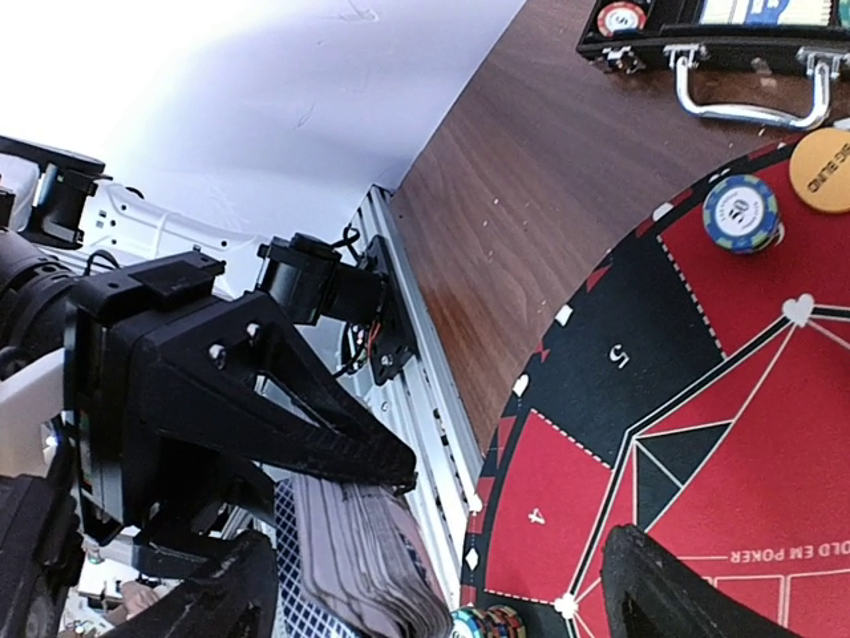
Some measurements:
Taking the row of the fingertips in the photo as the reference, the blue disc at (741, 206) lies above it.
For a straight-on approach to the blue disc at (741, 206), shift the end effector 0.149 m to the right and 0.064 m up.
